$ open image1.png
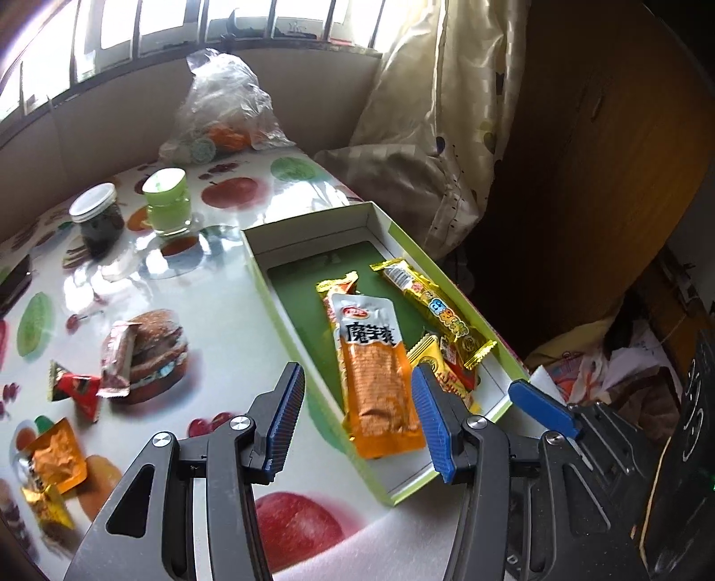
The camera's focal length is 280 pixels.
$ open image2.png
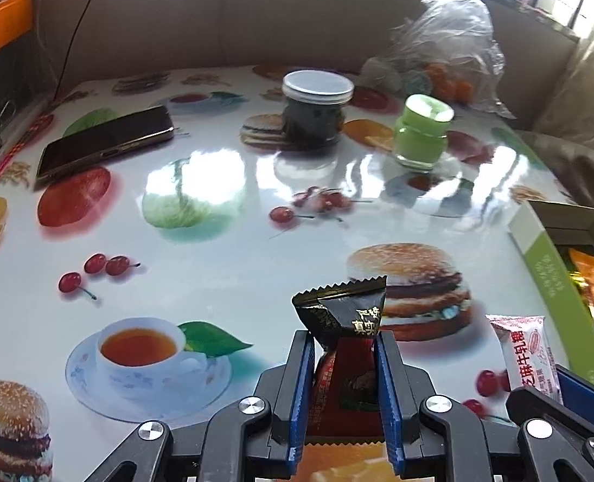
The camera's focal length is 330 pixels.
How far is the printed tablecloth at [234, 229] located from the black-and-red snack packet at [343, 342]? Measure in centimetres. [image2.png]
16.5 cm.

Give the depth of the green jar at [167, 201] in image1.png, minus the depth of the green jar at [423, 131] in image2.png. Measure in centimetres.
-6.4 cm.

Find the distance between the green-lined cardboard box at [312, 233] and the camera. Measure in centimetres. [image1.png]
27.9 cm.

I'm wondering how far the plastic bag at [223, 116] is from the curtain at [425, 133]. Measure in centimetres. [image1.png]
46.2 cm.

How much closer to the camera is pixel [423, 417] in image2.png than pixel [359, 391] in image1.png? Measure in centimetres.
9.6 cm.

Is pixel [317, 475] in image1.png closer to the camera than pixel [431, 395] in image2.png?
No.

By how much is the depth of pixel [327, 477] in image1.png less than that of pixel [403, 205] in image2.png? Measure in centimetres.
12.8 cm.

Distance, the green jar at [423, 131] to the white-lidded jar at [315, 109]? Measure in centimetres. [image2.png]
10.7 cm.

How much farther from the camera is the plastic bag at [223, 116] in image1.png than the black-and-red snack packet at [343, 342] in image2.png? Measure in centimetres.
22.2 cm.

